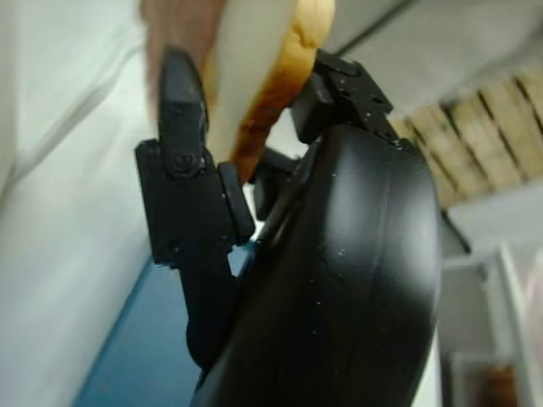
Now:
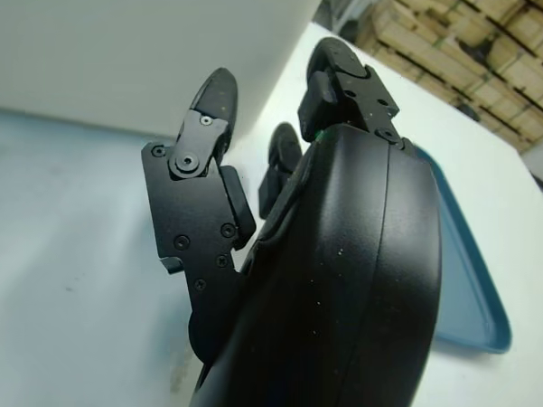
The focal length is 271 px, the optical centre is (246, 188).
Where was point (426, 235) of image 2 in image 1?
on the gripper
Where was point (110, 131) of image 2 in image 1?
out of view
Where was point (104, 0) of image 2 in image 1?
out of view
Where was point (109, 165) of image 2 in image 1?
out of view
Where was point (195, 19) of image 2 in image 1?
out of view
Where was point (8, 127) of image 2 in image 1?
out of view
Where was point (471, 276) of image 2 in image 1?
out of view
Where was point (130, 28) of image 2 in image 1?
out of view
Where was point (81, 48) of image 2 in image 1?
out of view
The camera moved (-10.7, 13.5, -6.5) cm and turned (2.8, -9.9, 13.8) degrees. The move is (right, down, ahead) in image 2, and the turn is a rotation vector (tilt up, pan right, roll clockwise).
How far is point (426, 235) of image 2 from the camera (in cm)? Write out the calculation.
In image 1: it moves with the camera, so can't triangulate
Depth ~ 6.3 cm
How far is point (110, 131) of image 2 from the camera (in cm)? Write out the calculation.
In image 1: out of view, so can't triangulate
Depth ~ 19.2 cm
